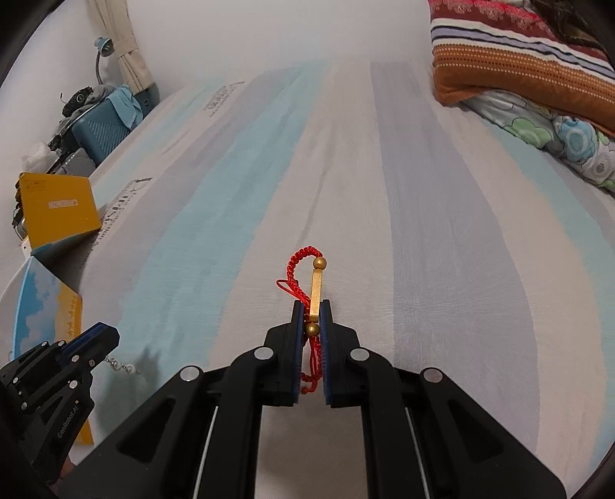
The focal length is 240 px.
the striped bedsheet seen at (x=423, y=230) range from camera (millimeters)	233
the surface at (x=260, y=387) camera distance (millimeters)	64
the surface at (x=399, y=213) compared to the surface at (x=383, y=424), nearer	surface at (x=383, y=424)
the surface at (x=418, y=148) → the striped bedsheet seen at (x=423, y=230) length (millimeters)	197
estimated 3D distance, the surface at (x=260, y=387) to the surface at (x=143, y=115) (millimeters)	1334
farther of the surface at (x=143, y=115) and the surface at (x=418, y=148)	surface at (x=143, y=115)
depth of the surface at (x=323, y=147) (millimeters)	370
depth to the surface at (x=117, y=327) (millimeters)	195
